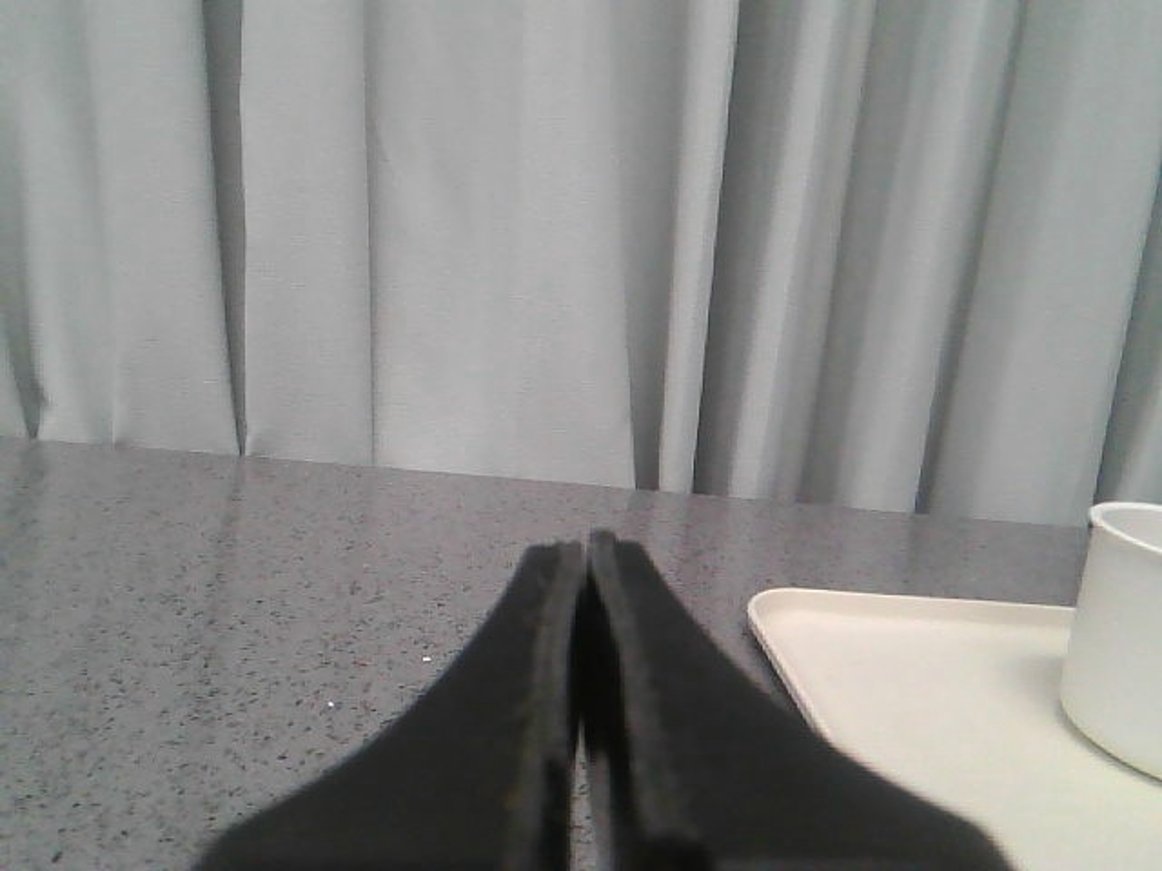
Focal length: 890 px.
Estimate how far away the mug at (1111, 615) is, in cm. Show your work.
Actual span ≈ 10.1 cm
Edges: (1111, 503), (1111, 755)
Apparent span = 755 − 503 = 252 px
Depth = focal length × actual span ÷ apparent span = 890 × 10.1 ÷ 252 = 35.7 cm
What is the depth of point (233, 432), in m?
0.624
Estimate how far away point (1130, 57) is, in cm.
62.2
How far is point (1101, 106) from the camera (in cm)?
63.2
